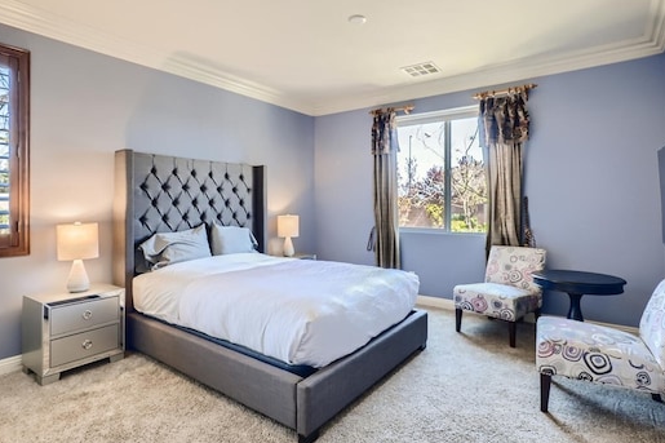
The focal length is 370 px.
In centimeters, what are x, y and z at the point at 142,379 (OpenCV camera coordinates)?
(-140, 116, 274)

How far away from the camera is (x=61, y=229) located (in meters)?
2.76

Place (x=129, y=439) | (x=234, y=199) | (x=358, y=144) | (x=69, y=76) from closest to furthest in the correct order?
(x=129, y=439)
(x=69, y=76)
(x=234, y=199)
(x=358, y=144)

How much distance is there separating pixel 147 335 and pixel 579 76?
15.4 feet

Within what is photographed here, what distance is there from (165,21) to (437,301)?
4161 millimetres

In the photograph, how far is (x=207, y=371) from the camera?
2504mm

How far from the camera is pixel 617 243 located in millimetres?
3638

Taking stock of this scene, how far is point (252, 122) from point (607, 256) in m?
4.16

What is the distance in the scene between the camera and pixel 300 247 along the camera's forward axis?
550 centimetres

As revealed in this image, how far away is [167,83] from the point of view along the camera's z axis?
372 centimetres

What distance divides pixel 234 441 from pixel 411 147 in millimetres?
3955

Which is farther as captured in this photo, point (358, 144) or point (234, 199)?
point (358, 144)

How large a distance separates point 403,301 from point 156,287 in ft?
6.58

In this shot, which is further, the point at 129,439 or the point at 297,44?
the point at 297,44

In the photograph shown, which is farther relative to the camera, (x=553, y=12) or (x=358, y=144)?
(x=358, y=144)

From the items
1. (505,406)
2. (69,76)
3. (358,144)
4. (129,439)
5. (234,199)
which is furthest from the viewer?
(358,144)

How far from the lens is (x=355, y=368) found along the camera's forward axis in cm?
236

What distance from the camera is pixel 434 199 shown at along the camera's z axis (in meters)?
4.79

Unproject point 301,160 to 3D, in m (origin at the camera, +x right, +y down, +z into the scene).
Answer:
(-0.47, -0.91, 5.47)

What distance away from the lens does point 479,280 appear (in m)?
4.40

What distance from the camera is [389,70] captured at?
410cm

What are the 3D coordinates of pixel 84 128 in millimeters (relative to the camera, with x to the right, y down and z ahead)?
(-2156, -810, 3117)

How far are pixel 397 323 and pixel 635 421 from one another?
4.92ft
